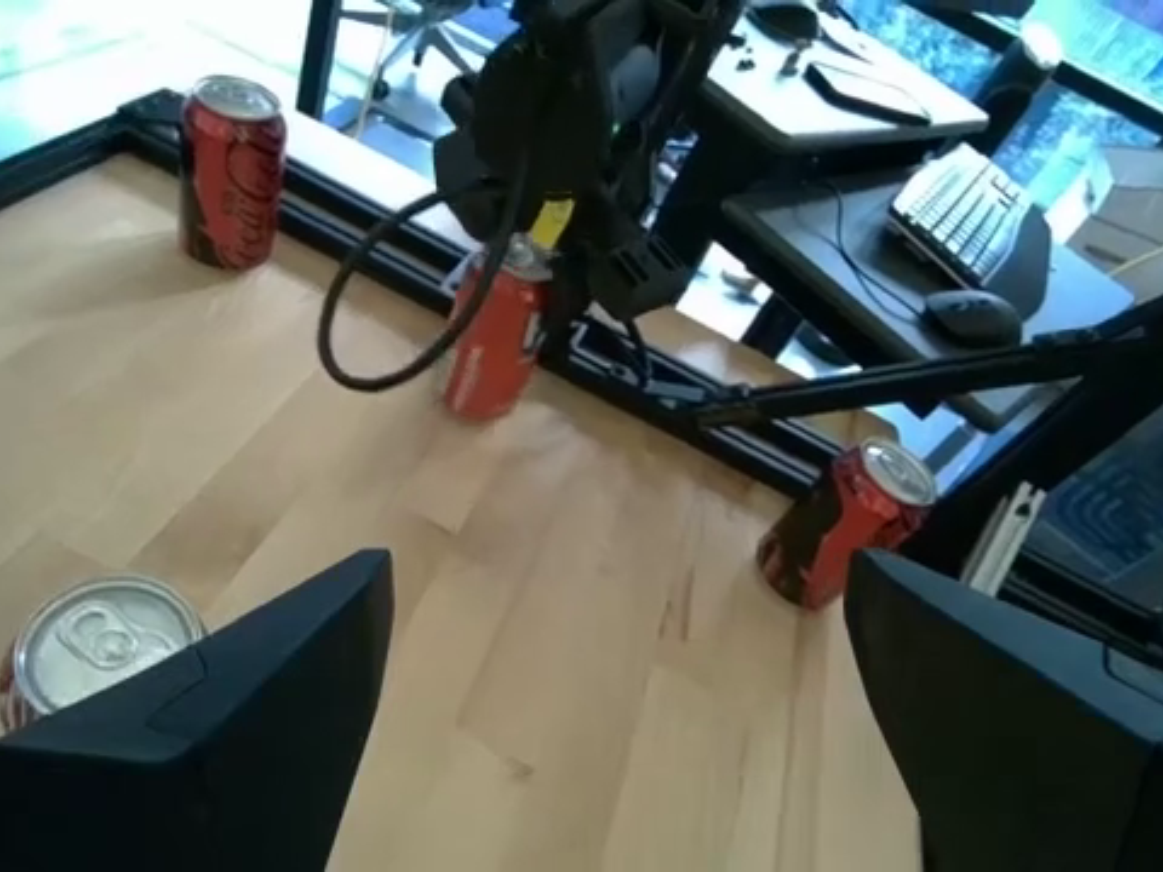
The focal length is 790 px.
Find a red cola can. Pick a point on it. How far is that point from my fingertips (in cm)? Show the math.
Where the fingertips would meet: pixel (613, 581), depth ≈ 11.0 cm
Red cola can: pixel (863, 509), depth ≈ 48.7 cm
Forward = object depth - fingertip depth = 48.7 - 11.0 = 37.7 cm
Right of the fingertips ≈ 19.1 cm
Down from the fingertips ≈ 2.2 cm
Total distance = √(forward² + right² + down²) = √(37.7² + 19.1² + 2.2²) = 42.3 cm
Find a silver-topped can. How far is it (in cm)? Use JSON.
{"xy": [115, 626], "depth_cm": 26.0}
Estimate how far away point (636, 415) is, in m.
0.63
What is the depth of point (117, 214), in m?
0.57
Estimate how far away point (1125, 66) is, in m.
2.92
